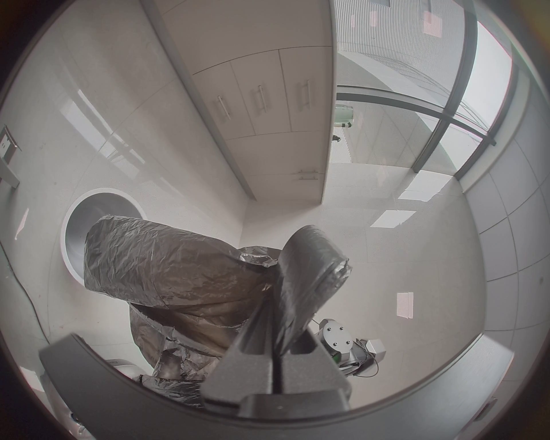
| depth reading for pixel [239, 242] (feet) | 4.6 |
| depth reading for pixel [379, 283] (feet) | 3.3 |
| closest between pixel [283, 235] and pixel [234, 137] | pixel [234, 137] |
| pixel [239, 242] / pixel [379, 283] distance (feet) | 4.3 |
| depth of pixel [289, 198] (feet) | 4.7 |
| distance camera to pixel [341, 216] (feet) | 4.4 |
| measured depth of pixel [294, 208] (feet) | 4.8 |
